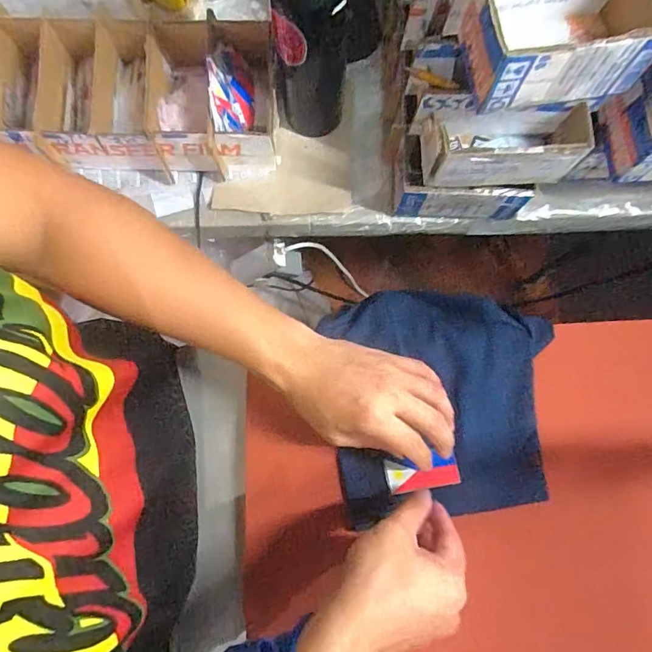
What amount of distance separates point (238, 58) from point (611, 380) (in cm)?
56.5

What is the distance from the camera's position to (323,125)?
2.026ft

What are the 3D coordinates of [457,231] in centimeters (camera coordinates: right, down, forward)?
(18.0, -12.9, 62.3)

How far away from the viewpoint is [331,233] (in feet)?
2.030

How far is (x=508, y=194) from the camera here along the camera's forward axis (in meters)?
0.525

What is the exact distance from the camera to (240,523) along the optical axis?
42.1cm

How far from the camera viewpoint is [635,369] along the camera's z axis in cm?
43.4

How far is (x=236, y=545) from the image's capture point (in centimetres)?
41.4

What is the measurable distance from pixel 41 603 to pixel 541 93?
51.7 centimetres

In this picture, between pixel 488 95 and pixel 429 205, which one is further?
pixel 429 205

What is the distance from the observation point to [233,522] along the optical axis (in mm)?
421

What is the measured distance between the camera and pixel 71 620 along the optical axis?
0.696 feet

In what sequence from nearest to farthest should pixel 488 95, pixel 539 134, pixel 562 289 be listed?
pixel 488 95 → pixel 539 134 → pixel 562 289

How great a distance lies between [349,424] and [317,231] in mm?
337

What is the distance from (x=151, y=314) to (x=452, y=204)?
1.245 feet

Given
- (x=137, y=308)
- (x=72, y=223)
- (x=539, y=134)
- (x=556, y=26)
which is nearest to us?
(x=72, y=223)

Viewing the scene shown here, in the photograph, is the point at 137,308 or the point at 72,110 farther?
the point at 72,110

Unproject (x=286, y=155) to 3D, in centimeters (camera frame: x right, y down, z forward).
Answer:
(-5.3, -23.0, 61.4)

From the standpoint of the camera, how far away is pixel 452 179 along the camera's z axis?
501mm

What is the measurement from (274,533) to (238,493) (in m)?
0.051

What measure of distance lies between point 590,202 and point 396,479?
1.499 feet

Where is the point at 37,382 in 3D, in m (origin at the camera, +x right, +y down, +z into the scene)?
(-0.129, 0.026, 0.204)

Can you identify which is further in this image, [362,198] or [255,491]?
[362,198]
